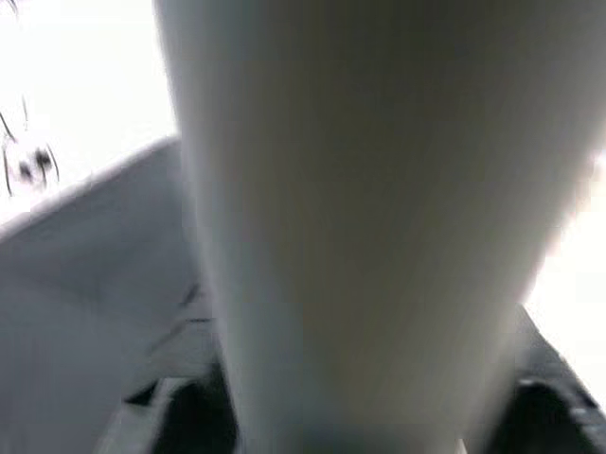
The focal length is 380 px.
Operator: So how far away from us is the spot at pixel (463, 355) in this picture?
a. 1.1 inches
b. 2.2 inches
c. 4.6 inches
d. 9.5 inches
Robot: b
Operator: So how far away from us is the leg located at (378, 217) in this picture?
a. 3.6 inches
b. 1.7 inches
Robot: b
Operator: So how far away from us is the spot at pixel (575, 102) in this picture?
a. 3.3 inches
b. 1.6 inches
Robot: b
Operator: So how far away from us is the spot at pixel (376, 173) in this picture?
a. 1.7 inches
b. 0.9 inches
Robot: a
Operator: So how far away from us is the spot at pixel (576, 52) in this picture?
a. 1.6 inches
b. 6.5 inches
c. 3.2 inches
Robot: a
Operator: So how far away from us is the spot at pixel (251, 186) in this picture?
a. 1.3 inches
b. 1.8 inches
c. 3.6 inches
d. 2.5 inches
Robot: b
